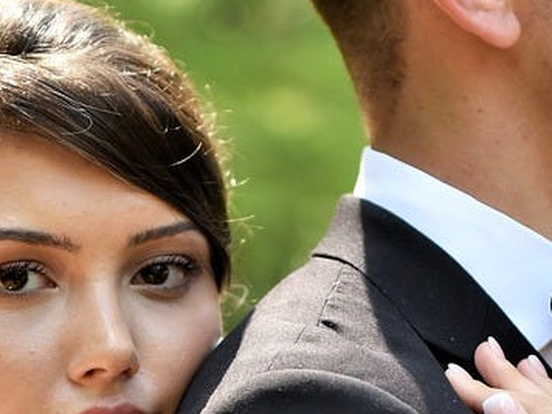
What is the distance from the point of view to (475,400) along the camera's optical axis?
2416 mm

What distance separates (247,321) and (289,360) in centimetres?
33

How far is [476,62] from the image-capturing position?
114 inches

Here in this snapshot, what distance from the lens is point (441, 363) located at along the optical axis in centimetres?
258

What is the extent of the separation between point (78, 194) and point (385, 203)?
21.6 inches

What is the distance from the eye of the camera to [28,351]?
8.91 feet

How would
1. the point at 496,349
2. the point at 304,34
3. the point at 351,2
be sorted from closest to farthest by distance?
1. the point at 496,349
2. the point at 351,2
3. the point at 304,34

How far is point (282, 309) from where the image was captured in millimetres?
2623

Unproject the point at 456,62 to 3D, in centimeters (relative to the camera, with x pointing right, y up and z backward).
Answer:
(33, 26, -293)

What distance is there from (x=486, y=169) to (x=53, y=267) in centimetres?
79

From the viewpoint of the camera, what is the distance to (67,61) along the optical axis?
2946 millimetres

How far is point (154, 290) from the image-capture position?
9.43 feet

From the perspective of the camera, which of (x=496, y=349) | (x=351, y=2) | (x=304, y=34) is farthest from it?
(x=304, y=34)

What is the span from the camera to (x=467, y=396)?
2.43 metres

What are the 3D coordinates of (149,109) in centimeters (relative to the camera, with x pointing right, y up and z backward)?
(-23, 18, -296)

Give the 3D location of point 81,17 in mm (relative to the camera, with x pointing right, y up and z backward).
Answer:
(-380, 369, -3139)

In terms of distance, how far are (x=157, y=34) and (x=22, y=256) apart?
963cm

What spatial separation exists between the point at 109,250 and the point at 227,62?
32.5ft

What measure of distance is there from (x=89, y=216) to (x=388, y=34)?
69 cm

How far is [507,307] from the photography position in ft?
9.03

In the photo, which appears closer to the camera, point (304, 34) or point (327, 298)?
point (327, 298)

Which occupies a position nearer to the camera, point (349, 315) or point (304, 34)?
point (349, 315)
